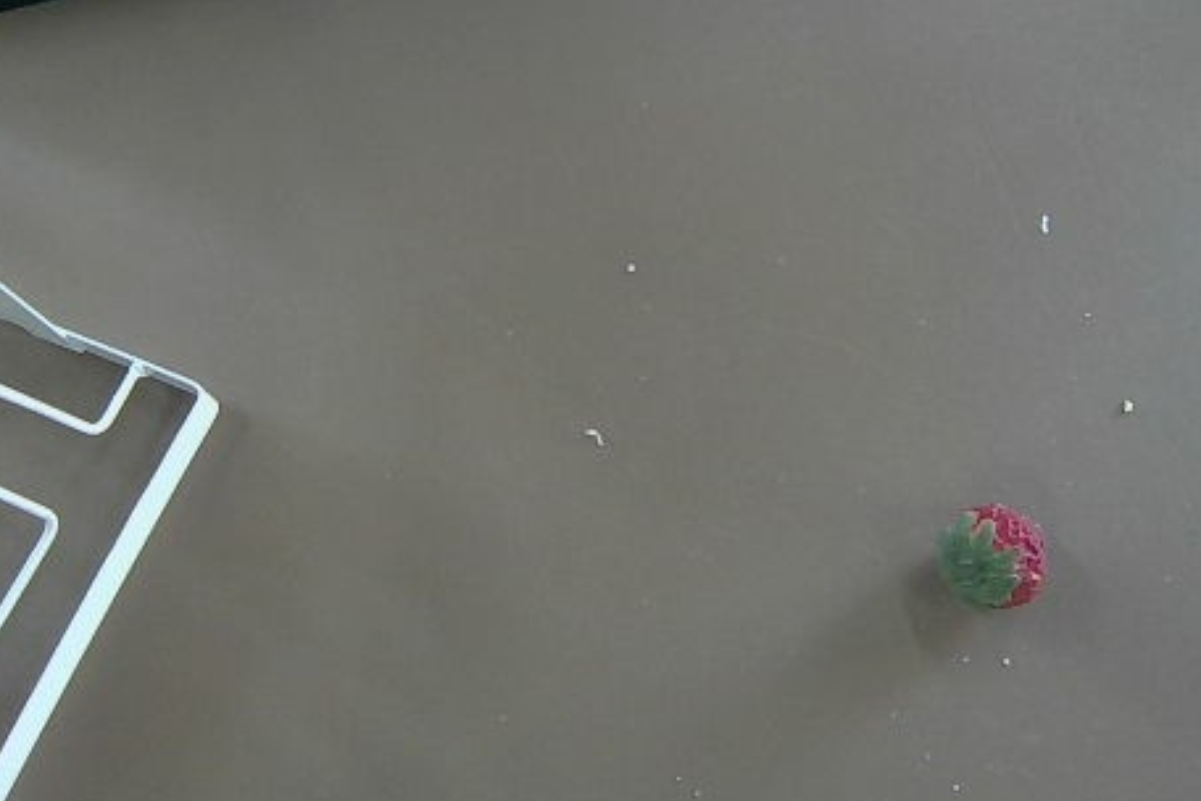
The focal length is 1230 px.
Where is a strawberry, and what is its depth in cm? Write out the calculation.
Location: (991, 549)
Opposite edges: (938, 555), (1044, 555)
Size in pixels = 1044 - 938 = 106 px
True size ≈ 3.1 cm
Depth = focal length * true size / size in pixels = 1230 * 3.1 / 106 = 36.0 cm
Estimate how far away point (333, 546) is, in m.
0.398
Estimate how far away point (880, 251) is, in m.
0.432
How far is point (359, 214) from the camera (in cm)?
44.1
